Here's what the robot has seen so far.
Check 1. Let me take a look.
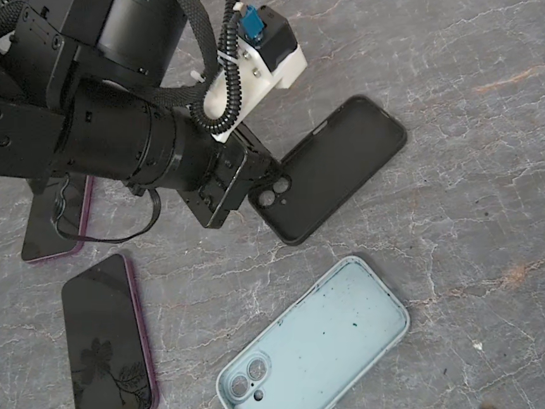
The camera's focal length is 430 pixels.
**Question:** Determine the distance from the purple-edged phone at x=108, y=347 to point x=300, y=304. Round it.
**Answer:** About 0.18 m

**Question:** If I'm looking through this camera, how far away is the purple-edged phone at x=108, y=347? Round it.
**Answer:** About 0.39 m

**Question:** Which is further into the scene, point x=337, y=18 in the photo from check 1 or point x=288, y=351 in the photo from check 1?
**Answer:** Point x=337, y=18 in the photo from check 1

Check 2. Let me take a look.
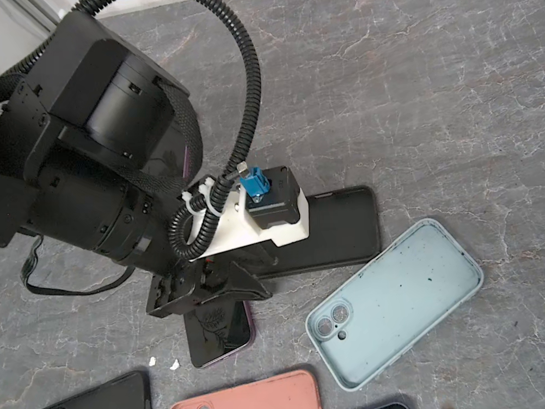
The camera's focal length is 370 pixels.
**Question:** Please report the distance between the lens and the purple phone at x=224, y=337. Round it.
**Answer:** About 0.36 m

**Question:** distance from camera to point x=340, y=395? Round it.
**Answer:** About 0.30 m

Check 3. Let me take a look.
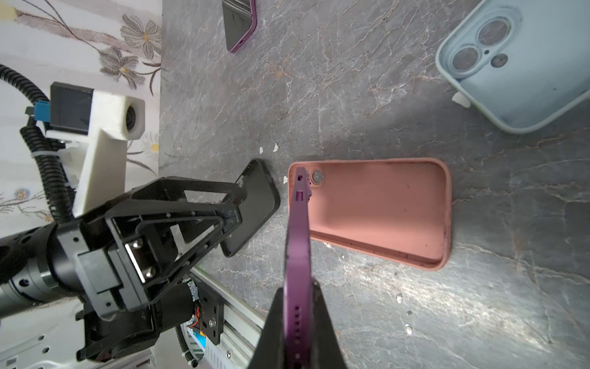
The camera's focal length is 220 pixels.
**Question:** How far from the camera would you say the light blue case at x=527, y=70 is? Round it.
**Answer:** About 0.12 m

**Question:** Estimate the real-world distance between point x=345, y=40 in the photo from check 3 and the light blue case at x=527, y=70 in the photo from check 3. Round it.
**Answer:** About 0.14 m

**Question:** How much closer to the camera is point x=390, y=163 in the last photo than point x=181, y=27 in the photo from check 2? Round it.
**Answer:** 0.43 m

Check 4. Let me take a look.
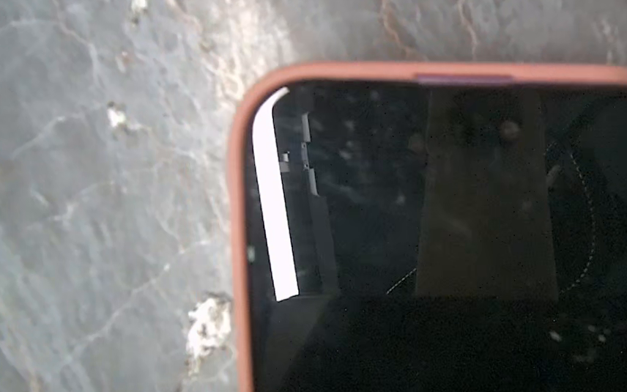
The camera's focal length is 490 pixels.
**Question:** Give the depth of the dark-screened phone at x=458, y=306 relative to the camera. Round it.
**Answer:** About 0.08 m

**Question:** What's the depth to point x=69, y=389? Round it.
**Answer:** About 0.11 m

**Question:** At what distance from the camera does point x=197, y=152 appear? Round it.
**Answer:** About 0.10 m

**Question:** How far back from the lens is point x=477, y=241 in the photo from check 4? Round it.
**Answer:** About 0.08 m

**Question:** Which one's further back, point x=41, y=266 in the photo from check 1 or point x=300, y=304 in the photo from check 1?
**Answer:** Point x=41, y=266 in the photo from check 1

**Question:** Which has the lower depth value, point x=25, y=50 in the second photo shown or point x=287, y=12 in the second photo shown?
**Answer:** Point x=287, y=12 in the second photo shown

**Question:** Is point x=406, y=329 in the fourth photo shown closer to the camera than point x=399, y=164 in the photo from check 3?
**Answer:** Yes

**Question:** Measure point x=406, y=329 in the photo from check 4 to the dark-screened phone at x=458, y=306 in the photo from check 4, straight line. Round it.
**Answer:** About 0.01 m

